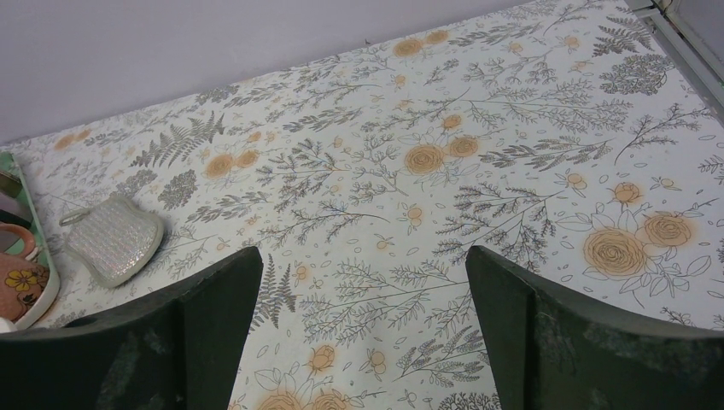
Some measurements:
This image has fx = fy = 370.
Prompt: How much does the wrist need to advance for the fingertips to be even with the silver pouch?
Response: approximately 16.0 centimetres

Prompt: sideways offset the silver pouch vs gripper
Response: left 28.9 centimetres

